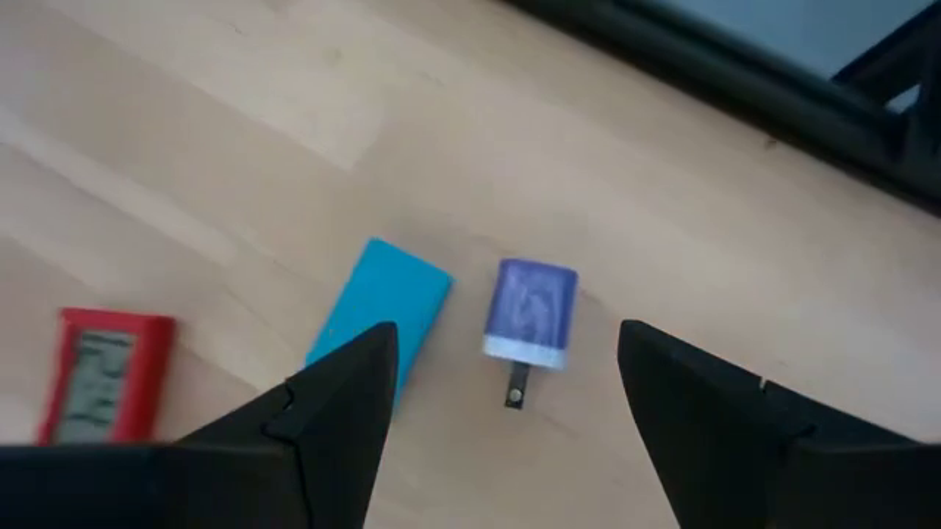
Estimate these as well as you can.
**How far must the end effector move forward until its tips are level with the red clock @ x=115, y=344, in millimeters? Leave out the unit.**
56

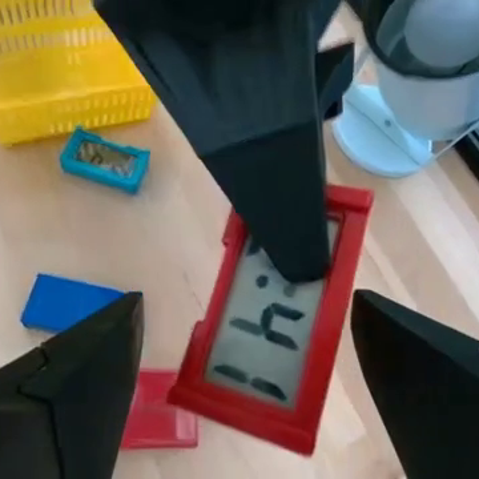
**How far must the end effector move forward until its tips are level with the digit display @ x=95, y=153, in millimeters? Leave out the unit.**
244

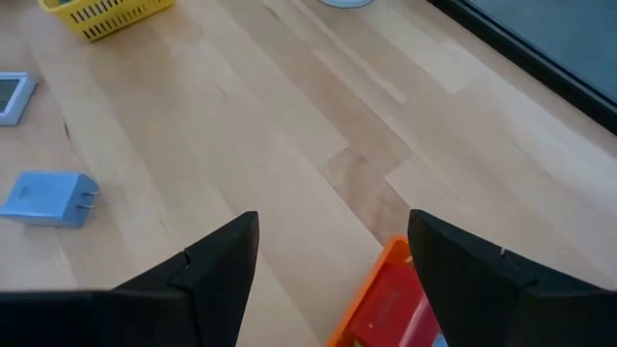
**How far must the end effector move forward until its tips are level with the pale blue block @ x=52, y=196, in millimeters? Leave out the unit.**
153

